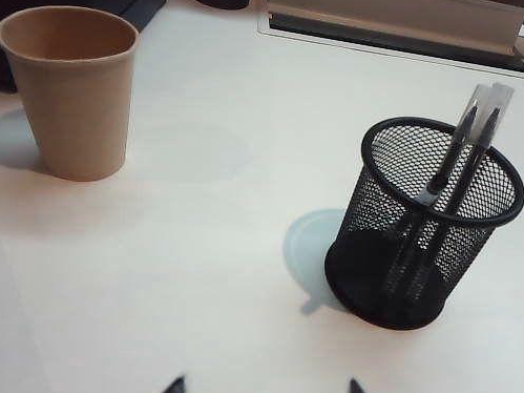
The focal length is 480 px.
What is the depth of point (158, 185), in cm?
33.8
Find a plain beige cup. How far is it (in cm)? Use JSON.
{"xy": [74, 91], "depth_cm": 27.3}
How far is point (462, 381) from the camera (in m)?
0.274
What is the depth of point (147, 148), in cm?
36.5
